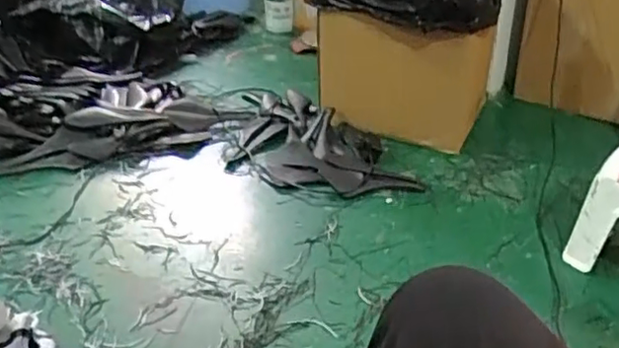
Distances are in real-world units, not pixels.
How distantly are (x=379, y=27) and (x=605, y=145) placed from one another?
0.64 meters

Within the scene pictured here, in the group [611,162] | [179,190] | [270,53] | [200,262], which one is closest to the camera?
[611,162]

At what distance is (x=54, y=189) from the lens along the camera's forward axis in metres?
1.31

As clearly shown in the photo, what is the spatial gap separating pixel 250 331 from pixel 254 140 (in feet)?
1.85

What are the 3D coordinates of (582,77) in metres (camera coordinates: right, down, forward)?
(0.688, -0.243, 1.522)

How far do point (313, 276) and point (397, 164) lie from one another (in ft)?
1.27

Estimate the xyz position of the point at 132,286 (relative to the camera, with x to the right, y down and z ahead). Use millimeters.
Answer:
(-304, 194, 1094)

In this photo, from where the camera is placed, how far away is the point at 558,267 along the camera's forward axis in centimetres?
110.7

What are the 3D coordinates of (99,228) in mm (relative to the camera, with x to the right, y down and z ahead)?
(-403, 104, 1218)

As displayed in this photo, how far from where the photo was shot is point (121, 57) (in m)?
1.69

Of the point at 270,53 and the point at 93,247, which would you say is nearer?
the point at 93,247

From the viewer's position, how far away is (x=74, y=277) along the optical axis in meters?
1.11

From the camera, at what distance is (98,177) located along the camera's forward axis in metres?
1.35

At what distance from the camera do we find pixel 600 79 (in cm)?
151.8

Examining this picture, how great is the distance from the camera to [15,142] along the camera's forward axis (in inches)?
54.57

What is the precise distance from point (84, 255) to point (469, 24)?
0.88 meters

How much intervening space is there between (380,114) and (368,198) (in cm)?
25.6

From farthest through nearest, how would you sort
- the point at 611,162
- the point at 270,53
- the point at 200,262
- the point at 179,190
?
the point at 270,53 → the point at 179,190 → the point at 200,262 → the point at 611,162

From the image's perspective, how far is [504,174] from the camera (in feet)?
4.46

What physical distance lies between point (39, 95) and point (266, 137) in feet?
1.67

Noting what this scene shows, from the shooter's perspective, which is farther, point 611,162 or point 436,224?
point 436,224

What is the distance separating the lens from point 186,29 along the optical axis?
182.5 centimetres

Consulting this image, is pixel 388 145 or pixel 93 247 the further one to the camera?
pixel 388 145
